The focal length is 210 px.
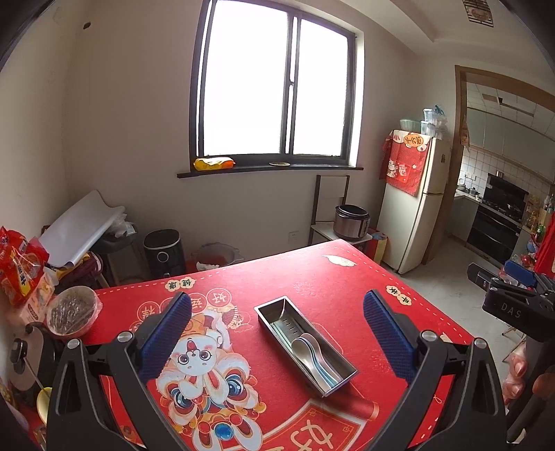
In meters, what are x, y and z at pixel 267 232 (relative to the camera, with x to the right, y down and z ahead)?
(-0.060, 0.009, 1.628)

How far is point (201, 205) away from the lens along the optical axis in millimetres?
1299

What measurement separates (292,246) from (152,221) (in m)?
1.125

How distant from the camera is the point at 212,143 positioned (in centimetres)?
130.0

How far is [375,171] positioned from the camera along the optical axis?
1.943 meters

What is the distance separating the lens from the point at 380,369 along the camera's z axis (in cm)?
37.7

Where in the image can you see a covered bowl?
(73,311)

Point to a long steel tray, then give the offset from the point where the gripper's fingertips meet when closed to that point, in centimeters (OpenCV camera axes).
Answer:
(269,312), offset (-1.7, 18.2, 41.0)

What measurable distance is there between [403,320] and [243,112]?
151.5 centimetres

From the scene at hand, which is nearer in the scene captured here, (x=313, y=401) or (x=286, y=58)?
(x=313, y=401)

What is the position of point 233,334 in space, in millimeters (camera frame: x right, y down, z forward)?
(-104, 254, 475)

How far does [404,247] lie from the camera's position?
1.784 meters

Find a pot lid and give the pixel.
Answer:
[21, 364]

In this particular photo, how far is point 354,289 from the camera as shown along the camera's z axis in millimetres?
644

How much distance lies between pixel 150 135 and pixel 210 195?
0.546 meters

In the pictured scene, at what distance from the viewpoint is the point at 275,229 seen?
1651 millimetres

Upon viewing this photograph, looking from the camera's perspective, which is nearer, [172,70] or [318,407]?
[318,407]

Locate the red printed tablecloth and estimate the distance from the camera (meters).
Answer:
(312, 278), 0.698 meters

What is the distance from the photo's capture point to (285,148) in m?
1.544

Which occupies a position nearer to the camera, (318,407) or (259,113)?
(318,407)

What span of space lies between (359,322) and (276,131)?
1395 mm
